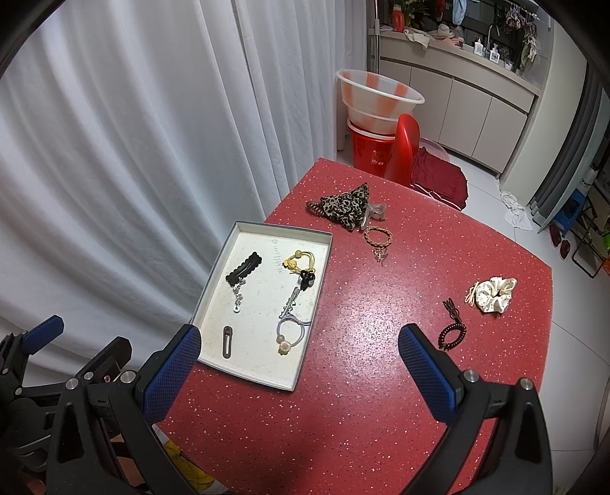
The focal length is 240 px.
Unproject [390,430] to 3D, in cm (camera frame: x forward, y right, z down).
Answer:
(28.4, 14.9, 27.6)

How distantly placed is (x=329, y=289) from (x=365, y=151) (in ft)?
3.500

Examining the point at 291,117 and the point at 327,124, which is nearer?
the point at 291,117

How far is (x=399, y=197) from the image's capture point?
51.9cm

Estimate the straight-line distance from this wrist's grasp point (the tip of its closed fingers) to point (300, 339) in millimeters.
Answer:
269

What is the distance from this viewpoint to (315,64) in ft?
2.205

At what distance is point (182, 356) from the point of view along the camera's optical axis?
9.0 centimetres

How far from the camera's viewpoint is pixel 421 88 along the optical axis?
1.097 m

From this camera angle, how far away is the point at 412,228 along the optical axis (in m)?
0.469

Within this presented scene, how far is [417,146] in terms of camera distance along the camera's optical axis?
88.1cm

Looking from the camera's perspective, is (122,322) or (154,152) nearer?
(154,152)

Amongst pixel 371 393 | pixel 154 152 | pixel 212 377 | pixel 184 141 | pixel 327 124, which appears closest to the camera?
pixel 371 393

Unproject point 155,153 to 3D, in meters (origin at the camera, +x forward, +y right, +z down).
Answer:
(0.390, -0.302, -0.225)

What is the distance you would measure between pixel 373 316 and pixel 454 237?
27.6cm

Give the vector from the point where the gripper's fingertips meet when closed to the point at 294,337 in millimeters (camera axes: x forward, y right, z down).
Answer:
(254, -8, 95)

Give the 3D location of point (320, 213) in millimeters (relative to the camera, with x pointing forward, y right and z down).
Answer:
(501, 47, -101)

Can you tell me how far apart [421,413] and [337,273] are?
0.304 meters

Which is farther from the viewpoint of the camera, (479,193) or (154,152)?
(479,193)

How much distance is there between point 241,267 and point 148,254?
275 millimetres

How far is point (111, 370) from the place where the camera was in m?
0.095

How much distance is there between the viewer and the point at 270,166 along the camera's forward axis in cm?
73.7

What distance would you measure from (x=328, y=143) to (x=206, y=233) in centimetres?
80.3

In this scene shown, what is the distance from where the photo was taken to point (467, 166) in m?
1.351

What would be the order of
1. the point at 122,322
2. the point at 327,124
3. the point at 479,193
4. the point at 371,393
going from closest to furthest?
the point at 371,393
the point at 122,322
the point at 327,124
the point at 479,193

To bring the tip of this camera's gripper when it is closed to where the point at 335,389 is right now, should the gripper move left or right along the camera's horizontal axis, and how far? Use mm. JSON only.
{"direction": "right", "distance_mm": 58}

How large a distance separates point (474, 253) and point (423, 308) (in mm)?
199

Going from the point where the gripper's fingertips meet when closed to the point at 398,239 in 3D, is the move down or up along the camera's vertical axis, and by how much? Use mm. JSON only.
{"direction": "up", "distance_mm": 79}
